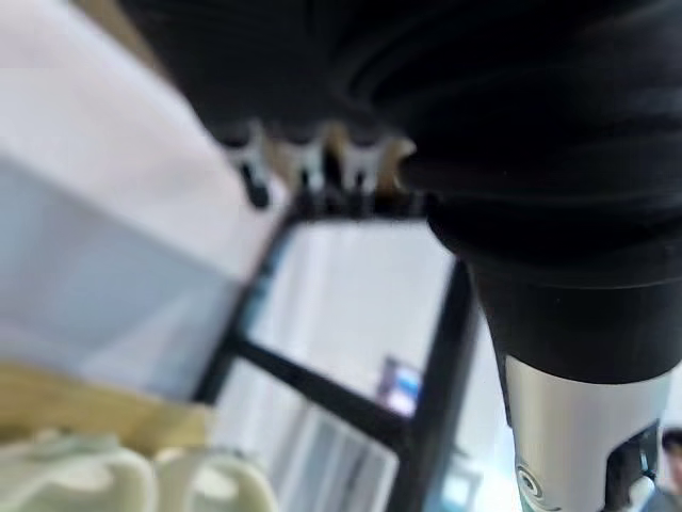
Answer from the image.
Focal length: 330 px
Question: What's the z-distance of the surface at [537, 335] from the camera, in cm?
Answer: 7.8

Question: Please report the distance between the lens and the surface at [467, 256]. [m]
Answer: 0.074

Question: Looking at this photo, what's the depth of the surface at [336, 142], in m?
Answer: 0.158

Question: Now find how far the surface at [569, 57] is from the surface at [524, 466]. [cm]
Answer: 10.4

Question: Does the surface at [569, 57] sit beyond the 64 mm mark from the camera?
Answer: No

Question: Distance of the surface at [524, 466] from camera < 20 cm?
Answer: Yes

